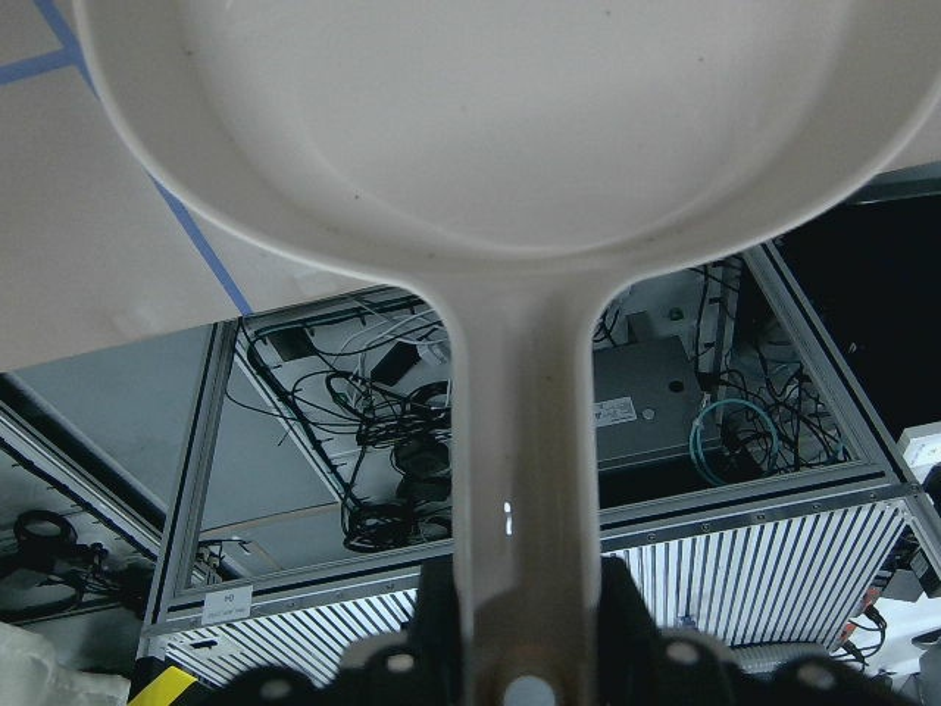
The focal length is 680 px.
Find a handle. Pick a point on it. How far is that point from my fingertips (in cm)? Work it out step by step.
Where the fingertips would meet: at (524, 601), depth ~ 16.0 cm
Handle: at (527, 559), depth ~ 12.9 cm
Forward = object depth - fingertip depth = 12.9 - 16.0 = -3.1 cm
Right of the fingertips ~ -0.2 cm
Down from the fingertips ~ -1.9 cm
Distance = sqrt(forward**2 + right**2 + down**2) = sqrt((-3.1)**2 + (-0.2)**2 + (-1.9)**2) = 3.6 cm
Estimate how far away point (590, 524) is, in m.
0.13
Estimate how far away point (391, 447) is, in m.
1.73
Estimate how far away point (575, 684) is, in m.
0.12
